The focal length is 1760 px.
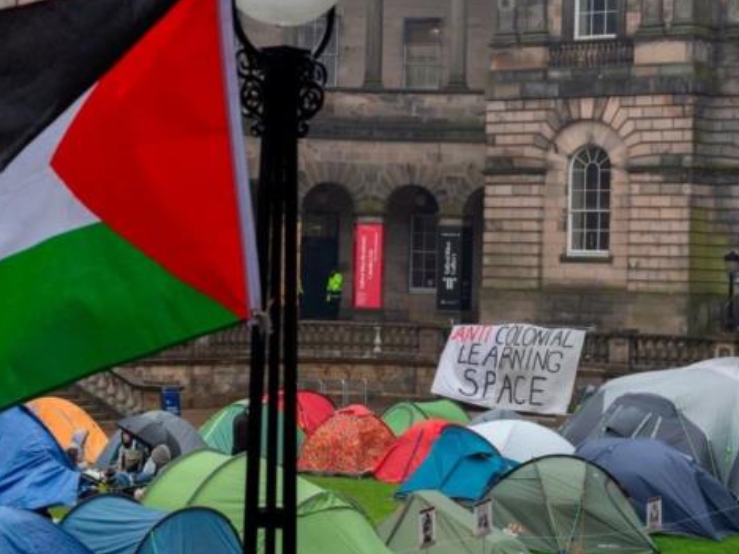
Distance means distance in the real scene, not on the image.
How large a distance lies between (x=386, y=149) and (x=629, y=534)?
2928cm

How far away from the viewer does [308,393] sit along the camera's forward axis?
1223 inches

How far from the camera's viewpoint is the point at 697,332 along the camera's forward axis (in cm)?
4323

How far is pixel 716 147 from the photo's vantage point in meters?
44.1

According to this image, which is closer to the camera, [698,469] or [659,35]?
[698,469]

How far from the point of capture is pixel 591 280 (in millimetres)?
44938

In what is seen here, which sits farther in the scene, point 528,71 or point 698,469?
point 528,71

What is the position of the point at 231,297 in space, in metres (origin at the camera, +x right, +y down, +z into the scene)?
(-0.48, 0.07, 6.07)

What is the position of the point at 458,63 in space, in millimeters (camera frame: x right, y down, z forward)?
(2527, -6036, 49827)

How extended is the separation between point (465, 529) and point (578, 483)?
2.37 m

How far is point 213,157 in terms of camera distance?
6.11 meters

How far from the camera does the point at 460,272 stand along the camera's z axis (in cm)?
4869

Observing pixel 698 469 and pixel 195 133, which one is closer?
pixel 195 133

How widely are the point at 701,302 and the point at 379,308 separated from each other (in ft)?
31.3

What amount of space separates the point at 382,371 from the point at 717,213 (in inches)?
377

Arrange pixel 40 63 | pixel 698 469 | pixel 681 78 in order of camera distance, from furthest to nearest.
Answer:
pixel 681 78, pixel 698 469, pixel 40 63

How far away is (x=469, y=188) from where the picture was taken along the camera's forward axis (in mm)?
49297

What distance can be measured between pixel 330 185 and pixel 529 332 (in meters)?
20.4

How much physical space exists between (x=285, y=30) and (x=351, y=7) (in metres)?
4.59

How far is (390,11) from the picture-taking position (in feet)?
175

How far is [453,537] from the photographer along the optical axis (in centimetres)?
1976

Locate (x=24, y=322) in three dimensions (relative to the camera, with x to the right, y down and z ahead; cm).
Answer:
(-116, 15, 589)

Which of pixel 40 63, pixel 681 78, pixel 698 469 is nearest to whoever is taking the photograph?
pixel 40 63
